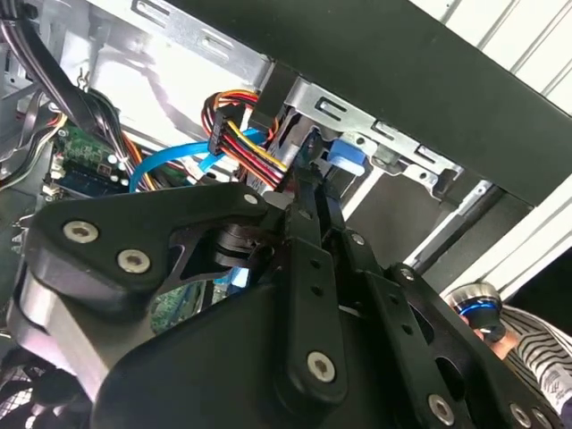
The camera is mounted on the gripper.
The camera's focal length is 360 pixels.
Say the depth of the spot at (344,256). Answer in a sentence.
Its depth is about 11.7 centimeters.
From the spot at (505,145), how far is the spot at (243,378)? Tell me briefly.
Close to 13.4 centimeters.
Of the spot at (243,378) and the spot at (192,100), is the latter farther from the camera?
yes
